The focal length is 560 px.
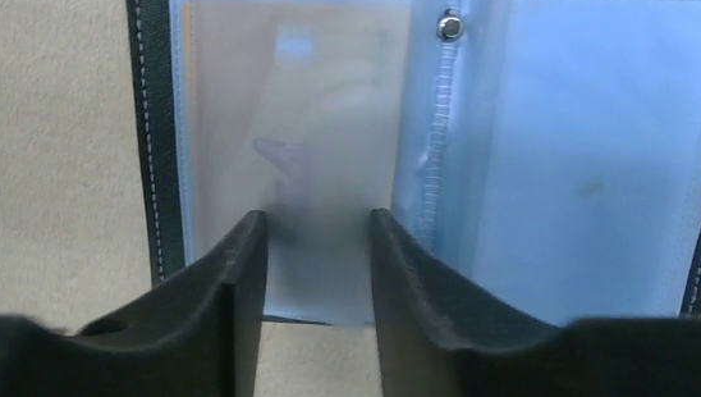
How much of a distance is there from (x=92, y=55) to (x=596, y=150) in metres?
0.135

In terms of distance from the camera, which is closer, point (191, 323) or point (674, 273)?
point (191, 323)

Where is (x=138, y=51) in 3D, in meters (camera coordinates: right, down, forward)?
(-0.055, -0.038, 0.140)

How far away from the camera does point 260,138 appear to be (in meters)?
0.147

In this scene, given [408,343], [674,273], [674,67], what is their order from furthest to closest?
[674,273], [674,67], [408,343]

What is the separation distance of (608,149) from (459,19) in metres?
0.052

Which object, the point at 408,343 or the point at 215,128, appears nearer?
the point at 408,343

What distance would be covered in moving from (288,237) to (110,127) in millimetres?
58

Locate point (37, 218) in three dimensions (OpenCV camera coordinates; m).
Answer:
(-0.092, 0.006, 0.159)

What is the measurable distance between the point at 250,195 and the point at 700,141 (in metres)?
0.120

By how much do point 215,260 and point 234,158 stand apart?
2.01 inches

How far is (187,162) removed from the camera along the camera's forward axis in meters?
0.150

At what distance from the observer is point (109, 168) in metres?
0.153

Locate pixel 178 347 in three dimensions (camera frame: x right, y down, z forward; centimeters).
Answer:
(-1.8, 1.6, 5.9)

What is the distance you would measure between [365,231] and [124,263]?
0.238 ft

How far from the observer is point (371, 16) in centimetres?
13.6

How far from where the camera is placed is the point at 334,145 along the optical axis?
0.148m

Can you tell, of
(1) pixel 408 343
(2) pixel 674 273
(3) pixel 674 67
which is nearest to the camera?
(1) pixel 408 343

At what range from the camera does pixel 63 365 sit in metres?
0.036

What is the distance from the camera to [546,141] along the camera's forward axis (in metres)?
0.146

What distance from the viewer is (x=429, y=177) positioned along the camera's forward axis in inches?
5.97

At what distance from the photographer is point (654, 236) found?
0.156 m

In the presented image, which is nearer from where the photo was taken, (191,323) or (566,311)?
(191,323)
